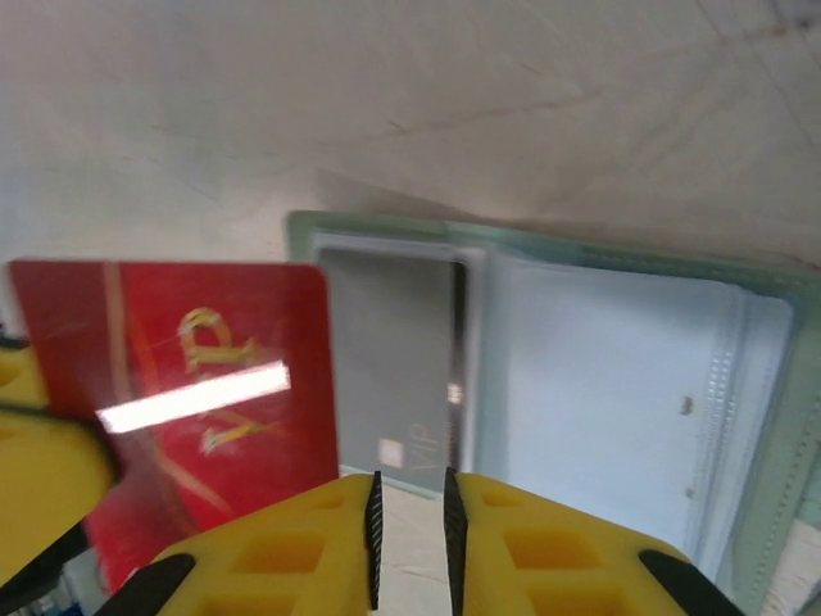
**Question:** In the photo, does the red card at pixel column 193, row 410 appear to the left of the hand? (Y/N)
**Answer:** Y.

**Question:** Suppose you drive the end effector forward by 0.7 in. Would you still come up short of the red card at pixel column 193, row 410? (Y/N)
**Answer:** N.

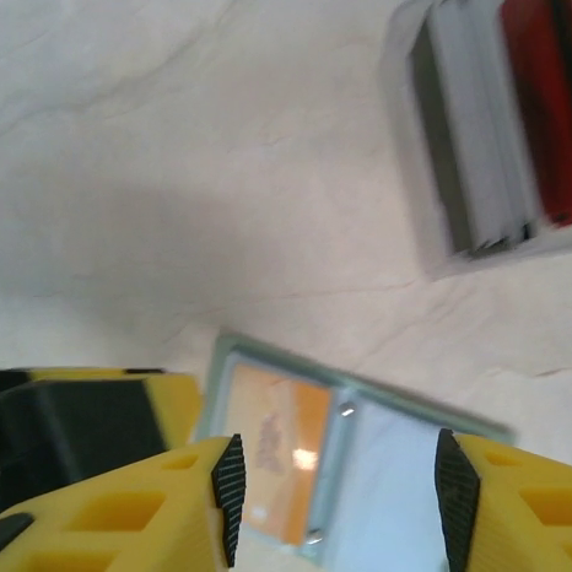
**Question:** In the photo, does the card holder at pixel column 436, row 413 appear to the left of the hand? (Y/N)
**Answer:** N.

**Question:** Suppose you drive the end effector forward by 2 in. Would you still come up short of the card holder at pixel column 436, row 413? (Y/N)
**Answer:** Y.

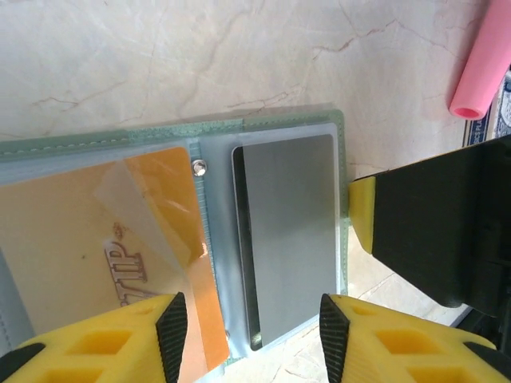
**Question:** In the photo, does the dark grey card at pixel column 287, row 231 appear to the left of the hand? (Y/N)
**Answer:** N.

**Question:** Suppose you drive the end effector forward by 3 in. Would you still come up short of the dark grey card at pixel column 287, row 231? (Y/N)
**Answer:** N.

